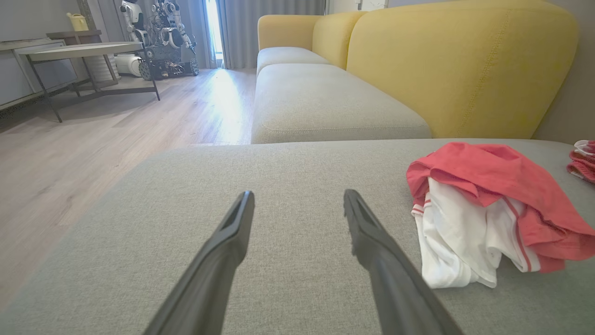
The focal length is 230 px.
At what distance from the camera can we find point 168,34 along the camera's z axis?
2767mm

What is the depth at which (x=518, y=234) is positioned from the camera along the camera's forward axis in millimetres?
212

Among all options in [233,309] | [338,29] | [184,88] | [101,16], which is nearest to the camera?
[233,309]

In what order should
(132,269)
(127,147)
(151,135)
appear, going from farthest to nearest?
(151,135), (127,147), (132,269)

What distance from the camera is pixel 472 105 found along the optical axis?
636mm

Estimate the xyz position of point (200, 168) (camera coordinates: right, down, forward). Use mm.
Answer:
(-172, -16, 399)

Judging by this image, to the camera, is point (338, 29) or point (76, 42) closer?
point (338, 29)

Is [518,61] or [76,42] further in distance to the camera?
[76,42]

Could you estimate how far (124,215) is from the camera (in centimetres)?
30.6

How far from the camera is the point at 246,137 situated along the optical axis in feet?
4.637

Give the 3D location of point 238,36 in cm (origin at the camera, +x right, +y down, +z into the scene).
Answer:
(-86.9, -205.5, 325.7)

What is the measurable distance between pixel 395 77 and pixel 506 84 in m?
0.440

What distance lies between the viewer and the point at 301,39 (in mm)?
2567

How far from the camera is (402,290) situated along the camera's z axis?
0.199ft

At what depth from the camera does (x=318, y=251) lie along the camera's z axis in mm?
250

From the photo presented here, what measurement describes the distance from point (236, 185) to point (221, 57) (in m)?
3.746

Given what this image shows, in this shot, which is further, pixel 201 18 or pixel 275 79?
pixel 201 18

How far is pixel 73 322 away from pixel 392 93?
112.4cm

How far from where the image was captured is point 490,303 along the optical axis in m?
0.207

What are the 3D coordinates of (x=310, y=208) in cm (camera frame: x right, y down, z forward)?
(1.7, 4.2, 30.2)

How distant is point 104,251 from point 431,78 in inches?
36.91

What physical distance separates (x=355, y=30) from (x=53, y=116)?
2334 mm

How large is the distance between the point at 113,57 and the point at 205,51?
1.146 metres
